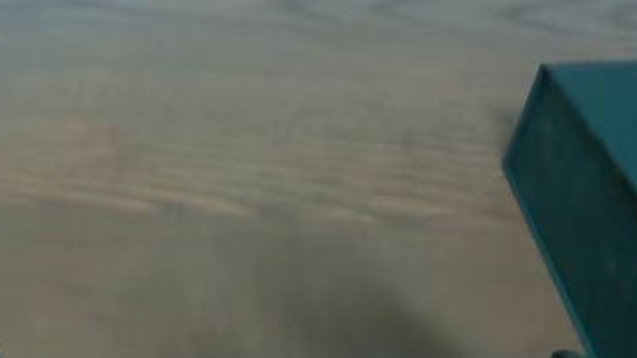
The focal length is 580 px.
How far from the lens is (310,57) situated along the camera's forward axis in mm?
466

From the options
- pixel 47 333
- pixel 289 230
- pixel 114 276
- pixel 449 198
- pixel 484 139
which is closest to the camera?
pixel 47 333

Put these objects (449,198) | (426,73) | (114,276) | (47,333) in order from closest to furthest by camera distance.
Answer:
(47,333), (114,276), (449,198), (426,73)

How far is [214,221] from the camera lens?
1.122 feet

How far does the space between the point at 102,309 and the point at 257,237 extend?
9.4cm

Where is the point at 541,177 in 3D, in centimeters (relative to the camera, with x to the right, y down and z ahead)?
(12.7, -0.1, 34.2)

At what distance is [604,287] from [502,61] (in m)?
0.239

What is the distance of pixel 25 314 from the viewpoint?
11.42 inches

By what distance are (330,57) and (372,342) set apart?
25.0cm

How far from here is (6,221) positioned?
0.332 meters

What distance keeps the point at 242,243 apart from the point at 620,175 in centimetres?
19.3

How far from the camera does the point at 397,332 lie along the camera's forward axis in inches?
11.81

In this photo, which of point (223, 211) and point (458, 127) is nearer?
point (223, 211)

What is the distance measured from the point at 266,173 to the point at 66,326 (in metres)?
0.151

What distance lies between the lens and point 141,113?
0.409 meters

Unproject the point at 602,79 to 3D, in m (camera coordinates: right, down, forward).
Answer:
(0.150, -0.053, 0.319)

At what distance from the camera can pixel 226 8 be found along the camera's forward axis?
0.518 meters

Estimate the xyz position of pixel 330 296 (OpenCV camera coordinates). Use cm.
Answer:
(0.6, 6.3, 31.2)

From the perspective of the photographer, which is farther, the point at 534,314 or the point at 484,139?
the point at 484,139

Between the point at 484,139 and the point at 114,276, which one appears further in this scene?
the point at 484,139

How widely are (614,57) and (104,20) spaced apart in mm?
430

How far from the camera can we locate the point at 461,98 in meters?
0.440

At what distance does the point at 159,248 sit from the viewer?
0.326 meters
